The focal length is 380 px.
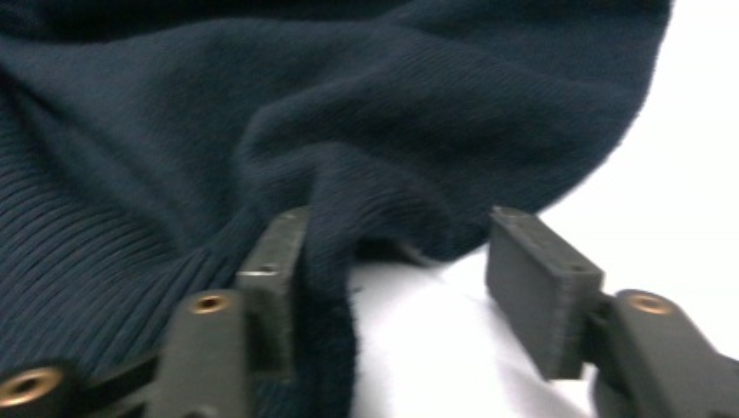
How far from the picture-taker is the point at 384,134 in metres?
0.125

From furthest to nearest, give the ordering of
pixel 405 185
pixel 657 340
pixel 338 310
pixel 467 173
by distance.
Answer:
1. pixel 467 173
2. pixel 405 185
3. pixel 338 310
4. pixel 657 340

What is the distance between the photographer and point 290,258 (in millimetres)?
78

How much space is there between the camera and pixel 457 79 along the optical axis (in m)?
0.132

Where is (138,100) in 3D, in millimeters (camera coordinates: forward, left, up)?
(151, 92, 44)

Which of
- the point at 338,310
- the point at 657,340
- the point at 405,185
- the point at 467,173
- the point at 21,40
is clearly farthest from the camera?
the point at 21,40

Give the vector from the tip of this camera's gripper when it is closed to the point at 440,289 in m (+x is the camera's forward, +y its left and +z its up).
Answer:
(0.006, -0.013, -0.019)

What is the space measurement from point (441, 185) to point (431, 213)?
2.0cm

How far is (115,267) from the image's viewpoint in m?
0.104

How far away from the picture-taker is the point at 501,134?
5.25 inches

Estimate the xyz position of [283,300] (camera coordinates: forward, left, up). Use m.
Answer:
(0.071, 0.016, -0.017)

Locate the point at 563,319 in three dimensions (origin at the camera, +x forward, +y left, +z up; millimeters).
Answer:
(74, -38, -22)

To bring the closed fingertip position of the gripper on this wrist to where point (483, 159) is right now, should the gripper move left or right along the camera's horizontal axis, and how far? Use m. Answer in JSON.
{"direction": "right", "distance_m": 0.032}

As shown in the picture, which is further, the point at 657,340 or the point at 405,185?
the point at 405,185

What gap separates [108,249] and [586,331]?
0.123m

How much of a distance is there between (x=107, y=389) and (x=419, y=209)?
0.260 feet

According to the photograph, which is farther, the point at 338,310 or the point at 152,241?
the point at 152,241

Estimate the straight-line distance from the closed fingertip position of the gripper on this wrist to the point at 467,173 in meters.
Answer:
0.039

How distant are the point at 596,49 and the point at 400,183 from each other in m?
0.125

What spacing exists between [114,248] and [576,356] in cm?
12.1

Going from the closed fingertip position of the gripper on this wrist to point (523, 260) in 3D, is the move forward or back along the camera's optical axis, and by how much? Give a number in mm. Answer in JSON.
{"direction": "back", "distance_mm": 29}

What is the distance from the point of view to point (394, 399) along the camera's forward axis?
0.391 feet

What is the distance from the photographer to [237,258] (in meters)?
0.096

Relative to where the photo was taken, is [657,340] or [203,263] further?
[203,263]

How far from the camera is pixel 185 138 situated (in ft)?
0.462

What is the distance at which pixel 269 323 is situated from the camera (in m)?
0.072

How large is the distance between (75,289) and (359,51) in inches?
4.76
